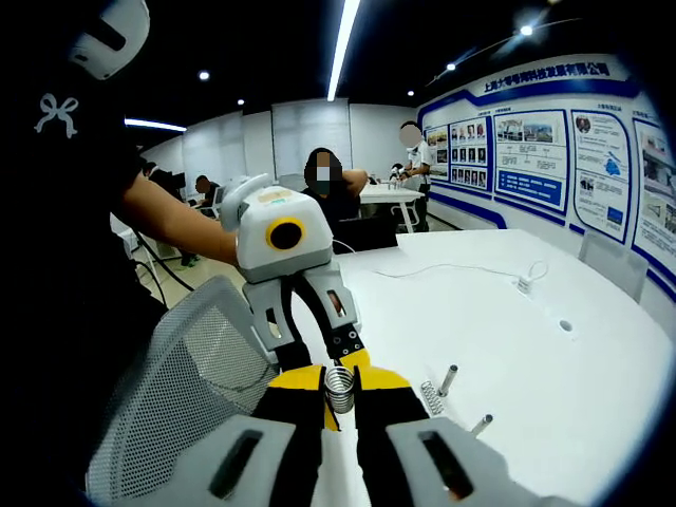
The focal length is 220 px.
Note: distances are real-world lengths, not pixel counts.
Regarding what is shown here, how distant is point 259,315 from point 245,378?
0.196 m

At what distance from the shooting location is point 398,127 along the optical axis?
4.146 metres

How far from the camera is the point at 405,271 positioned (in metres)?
0.592

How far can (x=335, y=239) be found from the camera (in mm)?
699

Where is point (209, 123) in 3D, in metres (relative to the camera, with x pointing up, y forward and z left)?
(3.185, 3.701, 3.039)

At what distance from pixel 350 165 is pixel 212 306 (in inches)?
185.00

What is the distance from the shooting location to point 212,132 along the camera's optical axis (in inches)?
150.13

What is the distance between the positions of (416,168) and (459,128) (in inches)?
54.85

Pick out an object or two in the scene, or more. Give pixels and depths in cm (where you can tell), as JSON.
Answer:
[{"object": "spring", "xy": [338, 390], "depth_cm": 10.7}, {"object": "white mesh chair", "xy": [202, 370]}]

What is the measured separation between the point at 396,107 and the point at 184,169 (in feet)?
16.822

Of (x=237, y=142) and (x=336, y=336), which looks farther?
(x=237, y=142)

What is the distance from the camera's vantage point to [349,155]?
4.364 metres

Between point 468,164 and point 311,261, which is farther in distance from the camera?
point 468,164

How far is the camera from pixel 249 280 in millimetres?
169

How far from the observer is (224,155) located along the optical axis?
4.059m

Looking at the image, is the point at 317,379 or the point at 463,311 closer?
the point at 317,379

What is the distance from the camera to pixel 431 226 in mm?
3961

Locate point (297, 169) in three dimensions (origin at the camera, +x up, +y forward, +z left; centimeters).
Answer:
(196.6, 440.0, 95.2)
